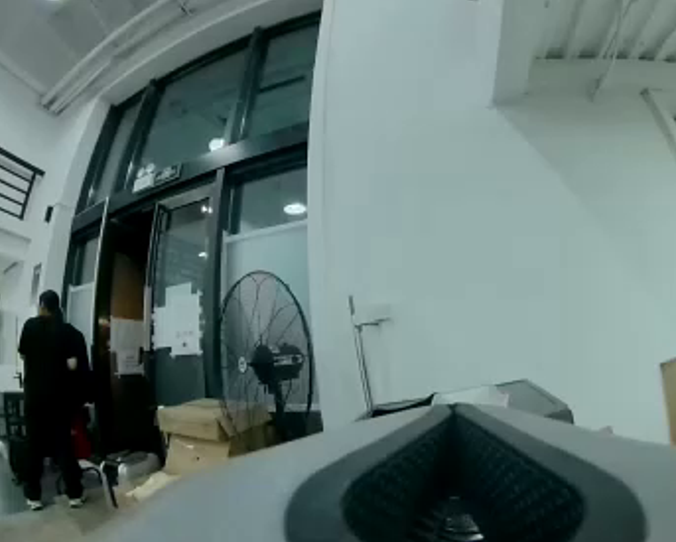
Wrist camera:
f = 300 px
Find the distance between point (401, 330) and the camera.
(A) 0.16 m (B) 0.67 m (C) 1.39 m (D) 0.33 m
C

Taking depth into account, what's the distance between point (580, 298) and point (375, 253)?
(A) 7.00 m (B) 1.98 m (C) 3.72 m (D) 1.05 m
D

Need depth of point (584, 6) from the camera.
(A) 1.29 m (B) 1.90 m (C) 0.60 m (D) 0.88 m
D

